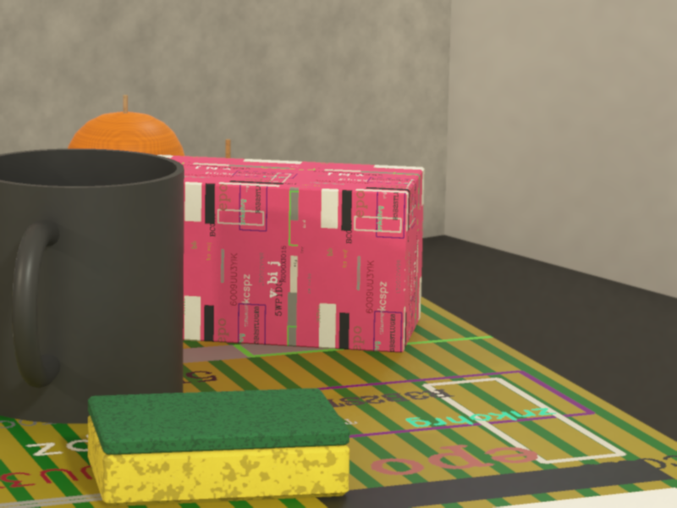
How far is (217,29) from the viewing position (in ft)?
15.703

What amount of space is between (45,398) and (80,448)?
1.55 inches

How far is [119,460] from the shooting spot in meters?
0.874

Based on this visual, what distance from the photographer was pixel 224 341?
1.109 meters

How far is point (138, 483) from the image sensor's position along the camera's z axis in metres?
0.877

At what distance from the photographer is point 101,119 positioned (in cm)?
134.1

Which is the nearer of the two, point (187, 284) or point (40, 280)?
point (40, 280)

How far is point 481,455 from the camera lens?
3.113 ft

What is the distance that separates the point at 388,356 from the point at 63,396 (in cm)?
17.6

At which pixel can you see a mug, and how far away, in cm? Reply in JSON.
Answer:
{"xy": [89, 279], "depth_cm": 96.8}

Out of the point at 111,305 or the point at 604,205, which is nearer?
the point at 111,305

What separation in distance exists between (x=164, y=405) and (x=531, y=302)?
3.774 metres

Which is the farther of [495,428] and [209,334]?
[209,334]

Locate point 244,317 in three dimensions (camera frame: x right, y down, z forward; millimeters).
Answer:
(-43, 29, 1105)

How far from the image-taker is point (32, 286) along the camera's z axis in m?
0.933

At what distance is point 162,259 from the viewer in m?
0.986

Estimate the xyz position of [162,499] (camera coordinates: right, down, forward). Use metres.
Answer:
(-0.064, 0.089, 0.880)

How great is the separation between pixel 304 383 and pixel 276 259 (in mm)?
76
